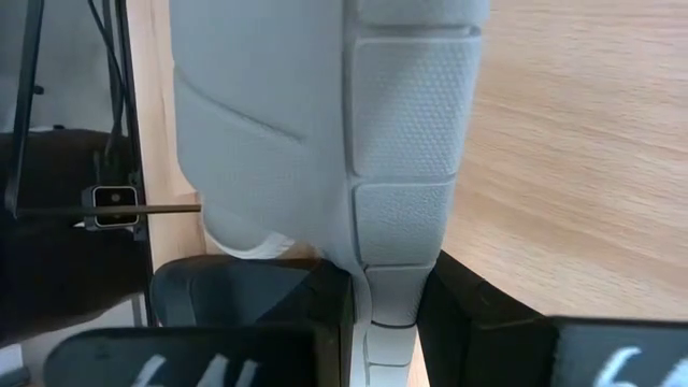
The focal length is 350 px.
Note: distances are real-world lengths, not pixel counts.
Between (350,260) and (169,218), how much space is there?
0.362m

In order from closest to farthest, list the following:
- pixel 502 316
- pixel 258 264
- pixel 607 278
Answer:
pixel 502 316, pixel 607 278, pixel 258 264

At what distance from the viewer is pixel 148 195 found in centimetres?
40.2

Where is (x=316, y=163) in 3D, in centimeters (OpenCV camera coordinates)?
(-0.7, -0.7, 7.6)

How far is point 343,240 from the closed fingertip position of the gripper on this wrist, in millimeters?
32

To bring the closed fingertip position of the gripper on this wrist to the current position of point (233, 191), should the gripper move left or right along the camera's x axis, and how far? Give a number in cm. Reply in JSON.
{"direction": "left", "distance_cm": 4.2}

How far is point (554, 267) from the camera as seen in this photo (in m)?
0.172

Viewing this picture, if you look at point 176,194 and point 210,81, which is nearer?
point 210,81

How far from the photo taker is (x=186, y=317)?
0.955ft

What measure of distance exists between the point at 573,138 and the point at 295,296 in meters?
0.160

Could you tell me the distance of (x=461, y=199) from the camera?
19.3 centimetres

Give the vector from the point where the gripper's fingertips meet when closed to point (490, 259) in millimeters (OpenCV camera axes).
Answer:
(65, 16, 77)

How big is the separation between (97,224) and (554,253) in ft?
1.348

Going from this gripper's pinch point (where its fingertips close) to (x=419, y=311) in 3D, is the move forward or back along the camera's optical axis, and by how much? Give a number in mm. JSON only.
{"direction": "back", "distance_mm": 24}

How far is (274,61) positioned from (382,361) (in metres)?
0.085

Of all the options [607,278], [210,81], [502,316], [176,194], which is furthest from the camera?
[176,194]

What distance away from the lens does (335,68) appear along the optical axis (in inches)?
2.46

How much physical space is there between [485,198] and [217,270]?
21.5 centimetres

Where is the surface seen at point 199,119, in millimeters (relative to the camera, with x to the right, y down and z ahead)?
(-38, -19, 87)

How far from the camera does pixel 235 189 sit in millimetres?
92

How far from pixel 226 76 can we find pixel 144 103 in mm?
394

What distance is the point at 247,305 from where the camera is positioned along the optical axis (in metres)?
0.272

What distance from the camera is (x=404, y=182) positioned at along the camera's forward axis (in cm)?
7.1

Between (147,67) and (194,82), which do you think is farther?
(147,67)

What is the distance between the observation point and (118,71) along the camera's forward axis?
426 millimetres

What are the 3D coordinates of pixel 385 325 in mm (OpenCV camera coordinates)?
(9, 35, 93)
